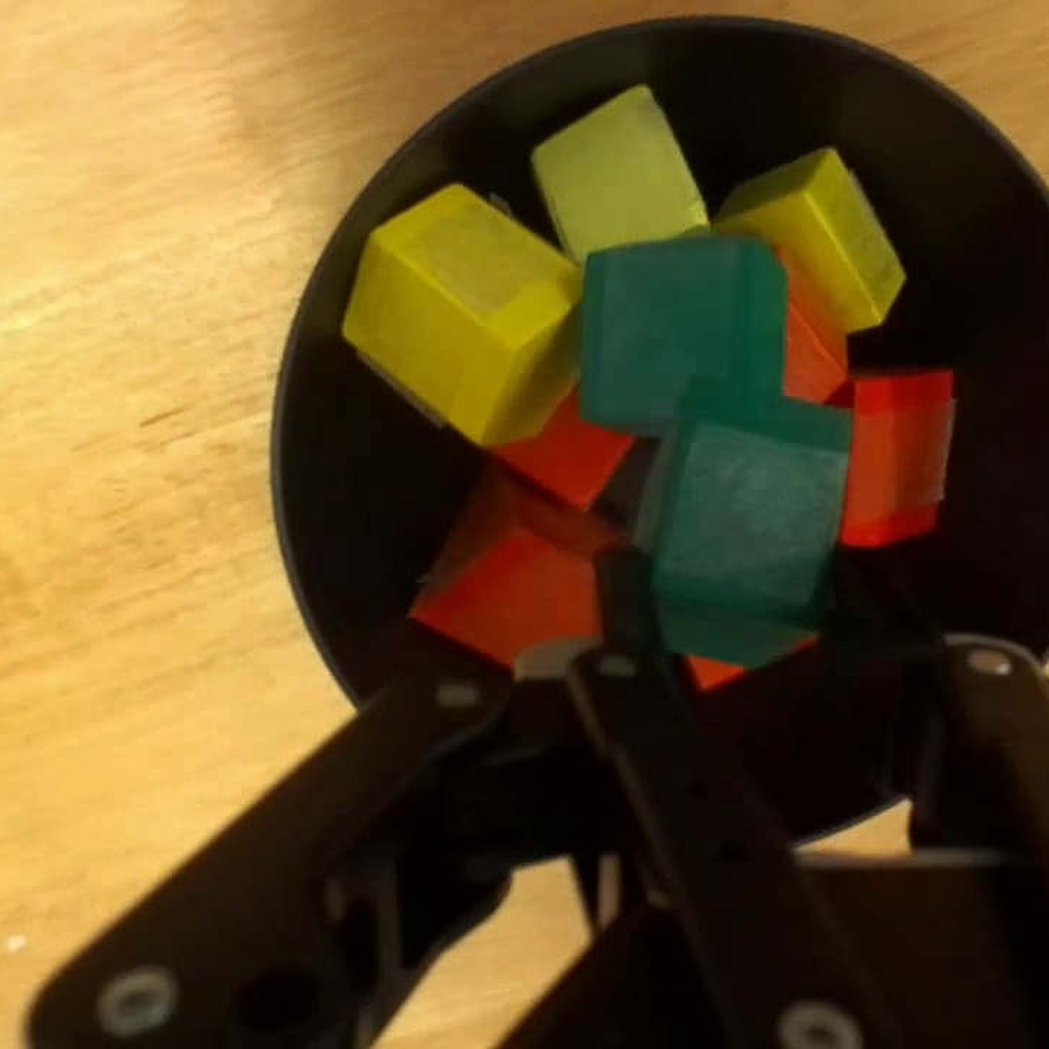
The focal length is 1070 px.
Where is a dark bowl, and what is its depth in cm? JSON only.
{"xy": [772, 89], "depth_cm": 21.1}
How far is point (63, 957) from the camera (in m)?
0.300
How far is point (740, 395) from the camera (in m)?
0.167
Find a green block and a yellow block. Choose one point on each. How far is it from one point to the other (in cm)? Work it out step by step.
Green block: pixel (682, 296), depth ≈ 17.9 cm
Yellow block: pixel (469, 289), depth ≈ 19.8 cm
Offset across the image ≈ 3.8 cm
Depth offset = 19.8 − 17.9 = 1.9 cm
Straight-line distance = √(offset across the image² + depth offset²) = √(3.8² + 1.9²) = 4.2 cm
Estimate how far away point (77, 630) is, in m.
0.279
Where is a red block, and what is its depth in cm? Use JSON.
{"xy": [507, 592], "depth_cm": 23.7}
